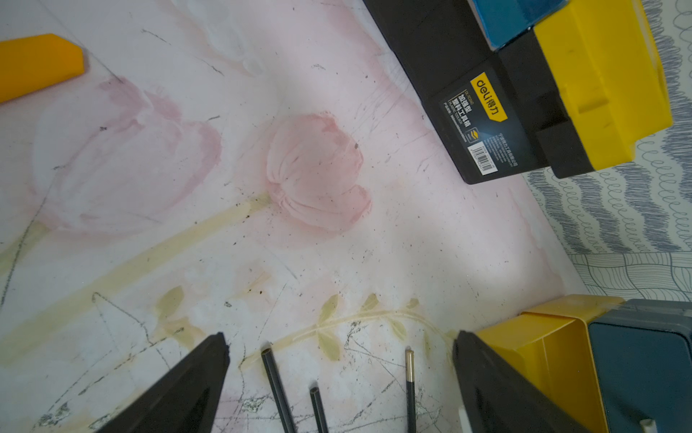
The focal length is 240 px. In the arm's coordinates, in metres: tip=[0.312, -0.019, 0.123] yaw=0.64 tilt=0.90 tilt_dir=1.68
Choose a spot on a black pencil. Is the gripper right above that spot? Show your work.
Black pencil: pixel (267, 357)
Going straight down, the gripper lands at: (265, 318)
Gap right in the image: about 0.002 m
Gap up in the image: about -0.024 m
Image right, in the arm's axes = (cos(yaw), sin(yaw)) = (cos(0.64), sin(0.64)) = (0.802, 0.597)
Image up, in the arm's axes = (-sin(yaw), cos(yaw)) = (-0.597, 0.802)
Move = gap right * image right + gap up * image up = 0.002 * (0.802, 0.597) + (-0.024) * (-0.597, 0.802) = (0.016, -0.018) m
Target = tip + move = (0.312, -0.019) + (0.016, -0.018) = (0.328, -0.037) m
Distance to move = sqrt(0.016^2 + (-0.018)^2) = 0.024 m
Lined up (within 0.02 m)? 0.024 >= 0.02, so no
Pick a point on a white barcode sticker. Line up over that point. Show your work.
White barcode sticker: pixel (479, 152)
Going straight down, the gripper lands at: (265, 318)
Gap right in the image: about 0.240 m
Gap up in the image: about 0.172 m
Image right, in the arm's axes = (cos(yaw), sin(yaw)) = (cos(0.64), sin(0.64)) = (0.802, 0.597)
Image up, in the arm's axes = (-sin(yaw), cos(yaw)) = (-0.597, 0.802)
Move = gap right * image right + gap up * image up = 0.240 * (0.802, 0.597) + 0.172 * (-0.597, 0.802) = (0.090, 0.281) m
Target = tip + move = (0.312, -0.019) + (0.090, 0.281) = (0.402, 0.262) m
Distance to move = sqrt(0.090^2 + 0.281^2) = 0.295 m
Already lined up (within 0.02 m)? 0.295 >= 0.02, so no
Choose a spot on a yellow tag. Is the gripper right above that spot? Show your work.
Yellow tag: pixel (481, 84)
Going straight down, the gripper lands at: (265, 318)
Gap right in the image: about 0.190 m
Gap up in the image: about 0.216 m
Image right, in the arm's axes = (cos(yaw), sin(yaw)) = (cos(0.64), sin(0.64)) = (0.802, 0.597)
Image up, in the arm's axes = (-sin(yaw), cos(yaw)) = (-0.597, 0.802)
Move = gap right * image right + gap up * image up = 0.190 * (0.802, 0.597) + 0.216 * (-0.597, 0.802) = (0.023, 0.287) m
Target = tip + move = (0.312, -0.019) + (0.023, 0.287) = (0.335, 0.268) m
Distance to move = sqrt(0.023^2 + 0.287^2) = 0.288 m
Lined up (within 0.02 m)? 0.288 >= 0.02, so no
